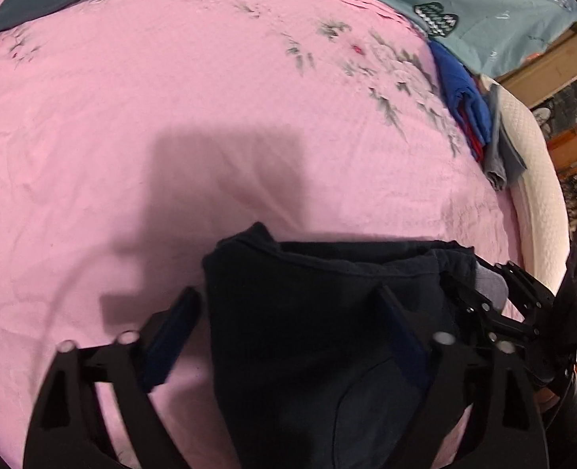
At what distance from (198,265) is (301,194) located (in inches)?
3.01

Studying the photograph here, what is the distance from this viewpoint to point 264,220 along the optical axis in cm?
14.0

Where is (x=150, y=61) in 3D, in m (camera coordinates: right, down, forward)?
(-0.099, -0.123, 0.120)

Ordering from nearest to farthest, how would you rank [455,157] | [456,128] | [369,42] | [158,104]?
[158,104]
[369,42]
[455,157]
[456,128]

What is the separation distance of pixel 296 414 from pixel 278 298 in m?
0.056

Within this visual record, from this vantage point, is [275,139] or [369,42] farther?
[369,42]

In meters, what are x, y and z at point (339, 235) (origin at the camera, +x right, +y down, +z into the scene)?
(0.034, 0.001, 0.160)

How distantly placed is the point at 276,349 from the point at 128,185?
110 millimetres

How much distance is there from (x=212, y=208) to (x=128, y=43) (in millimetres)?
157

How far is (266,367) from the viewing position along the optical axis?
9.0cm

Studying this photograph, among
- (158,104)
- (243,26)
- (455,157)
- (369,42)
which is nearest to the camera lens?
(158,104)

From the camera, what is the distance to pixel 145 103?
0.385ft

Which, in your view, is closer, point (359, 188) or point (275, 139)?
point (275, 139)

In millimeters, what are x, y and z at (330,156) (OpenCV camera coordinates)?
(31, -57, 170)

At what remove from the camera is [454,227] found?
232mm

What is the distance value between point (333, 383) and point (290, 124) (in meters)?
0.160

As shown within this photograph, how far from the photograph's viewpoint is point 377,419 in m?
0.099

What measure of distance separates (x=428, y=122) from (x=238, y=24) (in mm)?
256

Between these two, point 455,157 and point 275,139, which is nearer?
point 275,139

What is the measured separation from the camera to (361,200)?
17.4 cm

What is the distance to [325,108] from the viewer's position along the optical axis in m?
0.177

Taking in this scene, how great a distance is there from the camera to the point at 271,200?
144mm

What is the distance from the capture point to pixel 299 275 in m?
0.092
